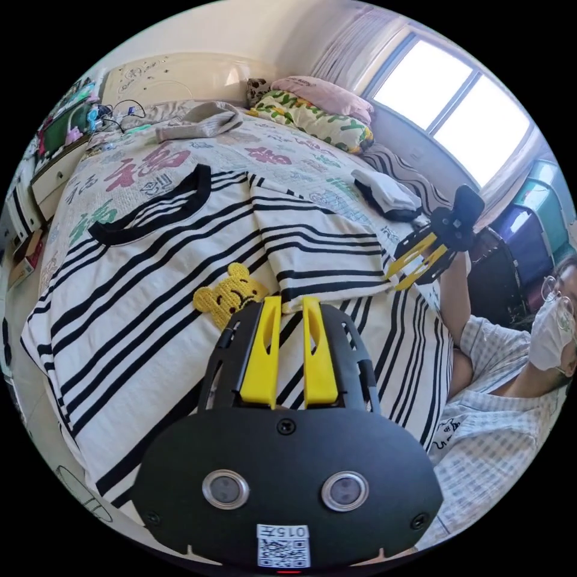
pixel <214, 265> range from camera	6.6 in
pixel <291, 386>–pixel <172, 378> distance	4.4 in
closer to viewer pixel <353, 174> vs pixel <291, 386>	pixel <291, 386>
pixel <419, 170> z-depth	38.5 in
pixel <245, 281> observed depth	6.9 in
